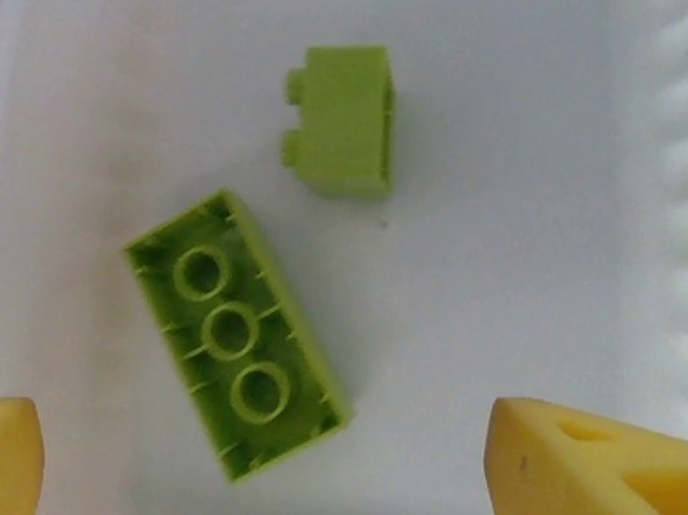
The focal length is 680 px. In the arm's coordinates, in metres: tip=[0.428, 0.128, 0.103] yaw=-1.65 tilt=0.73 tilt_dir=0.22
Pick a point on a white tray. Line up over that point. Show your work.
White tray: at (676, 99)
Going straight down, the gripper lands at: (336, 398)
Gap right in the image ≈ 0.085 m
Gap up in the image ≈ 0.070 m
Image right, in the arm's axes = (cos(yaw), sin(yaw)) = (cos(-1.65), sin(-1.65)) = (-0.079, -0.997)
Image up, in the arm's axes = (-sin(yaw), cos(yaw)) = (0.997, -0.079)
Move = gap right × image right + gap up × image up = 0.085 × (-0.079, -0.997) + 0.070 × (0.997, -0.079) = (0.063, -0.090) m
Goal = tip + move = (0.428, 0.128) + (0.063, -0.090) = (0.491, 0.038) m
Length of the move = √(0.063² + (-0.090)²) = 0.110 m
Lined up to begin with (within 0.02 m)? 0.110 ≥ 0.02, so no
